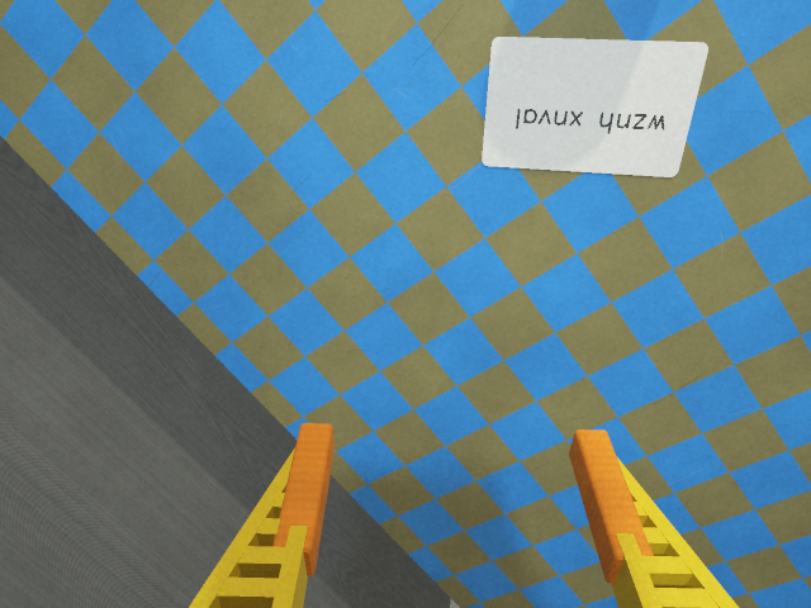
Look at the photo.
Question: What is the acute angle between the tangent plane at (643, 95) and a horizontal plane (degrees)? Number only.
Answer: 0

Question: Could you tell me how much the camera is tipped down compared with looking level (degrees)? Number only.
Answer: 62

